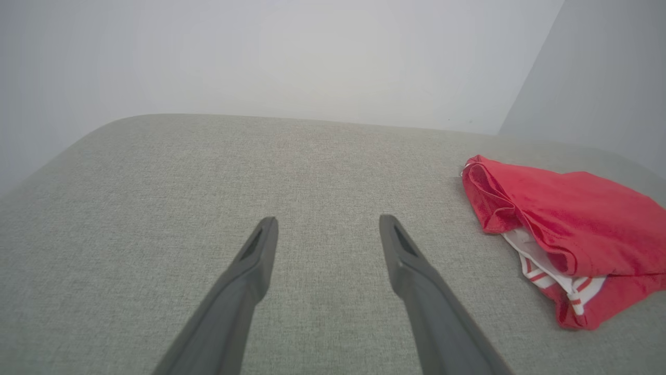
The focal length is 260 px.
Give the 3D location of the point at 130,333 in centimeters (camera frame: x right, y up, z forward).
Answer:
(-13.5, -10.5, 16.0)

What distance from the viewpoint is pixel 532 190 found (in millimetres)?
267

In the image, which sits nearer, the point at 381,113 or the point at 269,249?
the point at 269,249

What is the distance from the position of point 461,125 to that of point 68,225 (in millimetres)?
816

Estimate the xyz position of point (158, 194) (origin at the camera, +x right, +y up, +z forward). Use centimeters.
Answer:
(-18.6, -2.0, 26.5)

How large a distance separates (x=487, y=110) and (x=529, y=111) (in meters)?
0.13

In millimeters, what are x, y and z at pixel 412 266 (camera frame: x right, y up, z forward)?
(23, -27, 74)

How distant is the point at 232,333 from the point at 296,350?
0.425 feet

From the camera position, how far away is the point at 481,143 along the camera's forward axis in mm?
438

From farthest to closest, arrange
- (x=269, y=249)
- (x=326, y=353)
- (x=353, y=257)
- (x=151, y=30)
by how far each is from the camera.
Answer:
(x=151, y=30)
(x=353, y=257)
(x=326, y=353)
(x=269, y=249)

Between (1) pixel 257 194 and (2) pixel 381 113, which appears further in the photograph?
(2) pixel 381 113

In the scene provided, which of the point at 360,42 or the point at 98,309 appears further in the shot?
the point at 360,42

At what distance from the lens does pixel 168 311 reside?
0.570ft

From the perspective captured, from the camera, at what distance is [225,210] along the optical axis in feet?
0.83

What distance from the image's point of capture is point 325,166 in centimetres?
32.3

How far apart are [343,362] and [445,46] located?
66.6 cm

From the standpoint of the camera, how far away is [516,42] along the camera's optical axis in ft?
1.97

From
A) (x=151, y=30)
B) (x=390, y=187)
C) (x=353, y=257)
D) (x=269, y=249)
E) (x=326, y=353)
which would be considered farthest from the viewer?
(x=151, y=30)

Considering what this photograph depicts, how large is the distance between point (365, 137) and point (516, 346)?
308 millimetres

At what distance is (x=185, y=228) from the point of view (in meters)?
0.23

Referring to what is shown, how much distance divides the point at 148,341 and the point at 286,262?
0.344ft

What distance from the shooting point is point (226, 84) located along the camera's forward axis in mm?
616

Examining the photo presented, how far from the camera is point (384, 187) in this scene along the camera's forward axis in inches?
11.72
